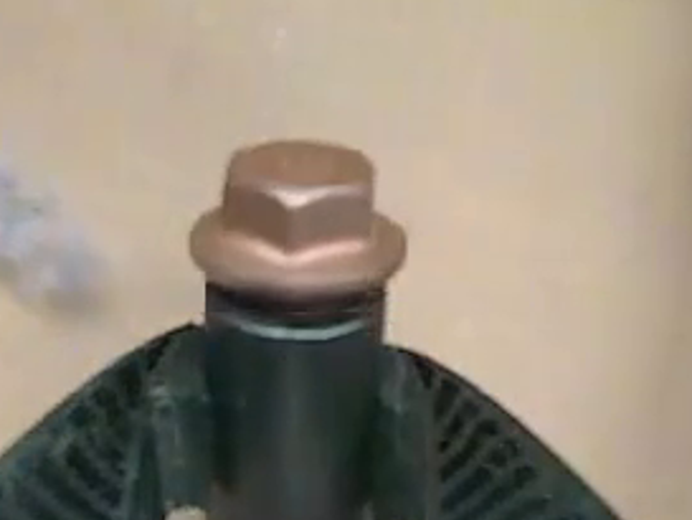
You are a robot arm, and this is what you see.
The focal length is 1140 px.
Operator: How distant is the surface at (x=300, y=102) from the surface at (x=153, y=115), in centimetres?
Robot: 2
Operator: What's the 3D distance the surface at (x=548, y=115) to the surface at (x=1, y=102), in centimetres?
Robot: 7
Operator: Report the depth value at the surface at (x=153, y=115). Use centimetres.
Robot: 15
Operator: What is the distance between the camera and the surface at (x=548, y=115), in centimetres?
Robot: 15
